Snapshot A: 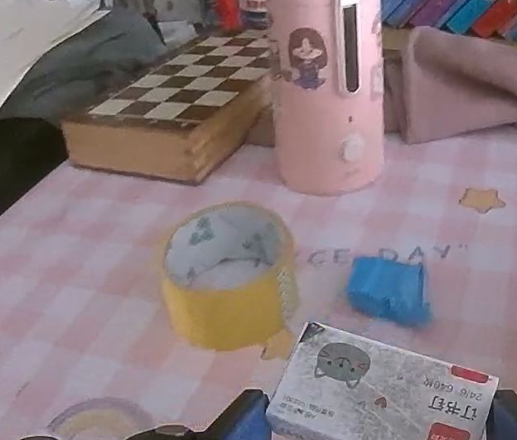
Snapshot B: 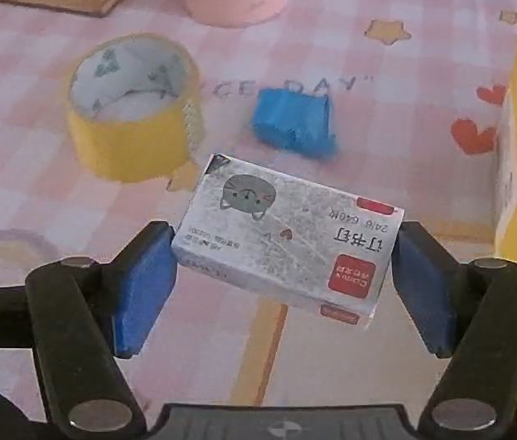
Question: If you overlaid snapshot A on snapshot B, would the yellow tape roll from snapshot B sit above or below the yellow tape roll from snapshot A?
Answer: above

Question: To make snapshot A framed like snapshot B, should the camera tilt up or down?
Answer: down

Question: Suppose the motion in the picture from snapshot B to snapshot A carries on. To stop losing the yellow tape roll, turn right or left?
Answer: right

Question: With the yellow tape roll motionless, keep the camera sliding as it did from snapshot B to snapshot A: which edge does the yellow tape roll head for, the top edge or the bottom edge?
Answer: the bottom edge

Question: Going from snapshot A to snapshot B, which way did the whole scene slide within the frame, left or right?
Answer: left

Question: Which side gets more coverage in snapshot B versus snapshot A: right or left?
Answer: right

